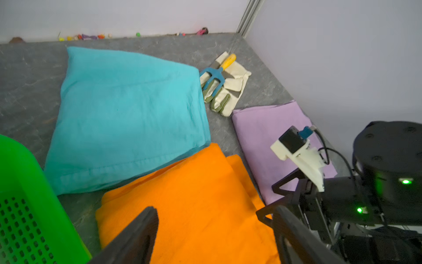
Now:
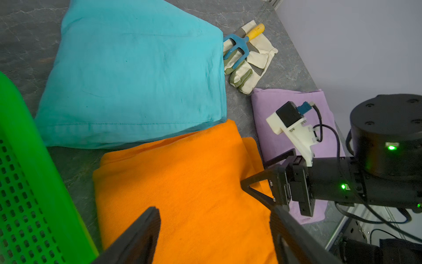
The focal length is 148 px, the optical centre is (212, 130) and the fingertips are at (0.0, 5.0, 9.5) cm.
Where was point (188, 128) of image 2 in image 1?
[177, 157]
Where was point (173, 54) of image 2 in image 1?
[157, 96]
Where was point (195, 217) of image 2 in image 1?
[192, 238]
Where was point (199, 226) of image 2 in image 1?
[196, 245]
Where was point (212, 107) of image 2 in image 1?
[196, 135]
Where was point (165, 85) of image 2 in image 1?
[152, 123]
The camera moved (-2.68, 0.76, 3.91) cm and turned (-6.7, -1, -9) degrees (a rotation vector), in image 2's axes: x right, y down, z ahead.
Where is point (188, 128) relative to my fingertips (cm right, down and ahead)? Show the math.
Match in image 1: (177, 157)
Lens distortion: small
Corrected for the turn = (177, 157) rotated by (6.7, 1, 9) degrees = (178, 134)
Shift in x = 178 - 188 = -10 px
Pixels from centre = 178 - 212 = -34 px
Depth = (focal length × move right - pixels from centre × move ahead) / shift = (148 × (-2.68) - (-34) × 3.91) / (-10) = (-396.64 - (-132.94)) / (-10) = -263.7 / (-10) = 26.4 cm
Right of the camera ≈ -4.2 cm
Down from the camera ≈ -0.2 cm
Offset = (right, down, depth) - fingertips = (-4.2, -0.2, 26.4) - (0.0, 5.0, 9.5) = (-4.2, -5.2, 16.9) cm
Between the fingers? no
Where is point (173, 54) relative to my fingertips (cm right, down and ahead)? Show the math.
Match in image 1: (157, 96)
Lens distortion: small, but non-square pixels can throw off triangulation
Estimated depth ≈ 27.3 cm
Right of the camera ≈ -7.2 cm
Down from the camera ≈ -13.1 cm
Offset = (right, down, depth) - fingertips = (-7.2, -13.1, 27.3) - (0.0, 5.0, 9.5) = (-7.2, -18.1, 17.8) cm
Between the fingers? no
